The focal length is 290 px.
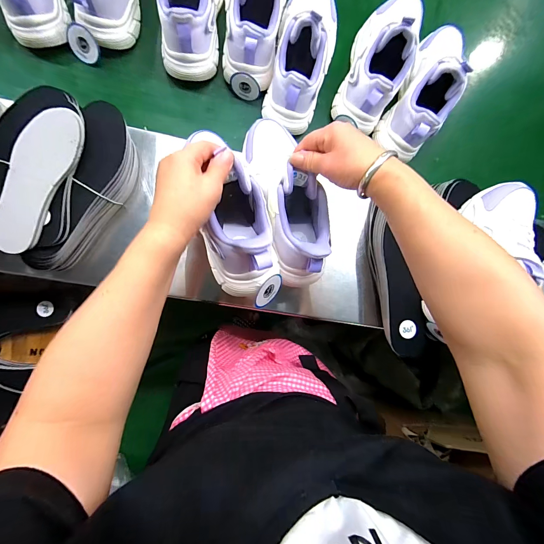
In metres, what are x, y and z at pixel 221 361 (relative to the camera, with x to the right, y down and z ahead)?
(-0.078, 0.139, 0.451)

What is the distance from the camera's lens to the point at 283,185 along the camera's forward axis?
13.33 inches

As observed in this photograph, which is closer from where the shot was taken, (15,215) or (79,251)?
(15,215)

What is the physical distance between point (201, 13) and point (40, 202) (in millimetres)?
327

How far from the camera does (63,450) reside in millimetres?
198

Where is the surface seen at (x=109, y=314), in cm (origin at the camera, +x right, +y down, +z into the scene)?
(-13.0, 3.4, 23.3)

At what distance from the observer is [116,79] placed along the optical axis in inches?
17.95

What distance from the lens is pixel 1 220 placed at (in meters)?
0.347

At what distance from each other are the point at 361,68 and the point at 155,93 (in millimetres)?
319

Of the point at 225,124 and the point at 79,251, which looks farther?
the point at 225,124

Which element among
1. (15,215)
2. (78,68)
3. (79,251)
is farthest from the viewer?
(78,68)

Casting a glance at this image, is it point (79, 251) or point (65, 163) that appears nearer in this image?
point (65, 163)

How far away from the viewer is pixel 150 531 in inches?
5.71

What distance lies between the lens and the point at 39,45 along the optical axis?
1.396ft

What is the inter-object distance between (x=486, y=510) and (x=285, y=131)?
429 millimetres

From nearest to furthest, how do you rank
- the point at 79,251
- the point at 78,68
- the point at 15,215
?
the point at 15,215 → the point at 79,251 → the point at 78,68

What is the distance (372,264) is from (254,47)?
35.4 centimetres

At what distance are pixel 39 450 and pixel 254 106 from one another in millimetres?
512

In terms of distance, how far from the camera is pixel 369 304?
0.500m

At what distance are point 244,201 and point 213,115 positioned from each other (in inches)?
8.22

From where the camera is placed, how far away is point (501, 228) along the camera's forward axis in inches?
15.41

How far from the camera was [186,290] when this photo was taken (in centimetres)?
58.0

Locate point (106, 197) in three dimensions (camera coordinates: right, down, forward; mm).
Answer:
(-216, -98, 381)
